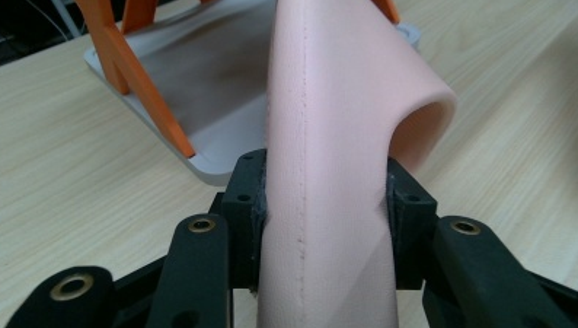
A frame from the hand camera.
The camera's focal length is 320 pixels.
Q: depth from camera for pixel (x=433, y=235)
[cm] A rough figure will do. Reply in plain English.
A: 8cm or so.
Q: i need the depth for the grey base plate near (x=197, y=73)
[cm] A rough figure will do. Reply in plain English.
A: I'd estimate 29cm.
Q: whats closer to the camera pixel (x=457, y=88) or pixel (x=169, y=121)
Reply in plain English.
A: pixel (x=169, y=121)
Q: What's the distance to pixel (x=104, y=197) from the camera position in cm? A rough figure will do. Reply in plain English.
A: It's 21cm away.
Q: Any idea how far the grey base plate near (x=197, y=73) is from pixel (x=433, y=181) in cm? A rough figure will do. Reply in plain English.
A: The distance is about 22cm.
Q: In this picture, how far from the camera is pixel (x=208, y=188) in cm? A rough figure will do. Reply in plain English.
A: Somewhere near 21cm.
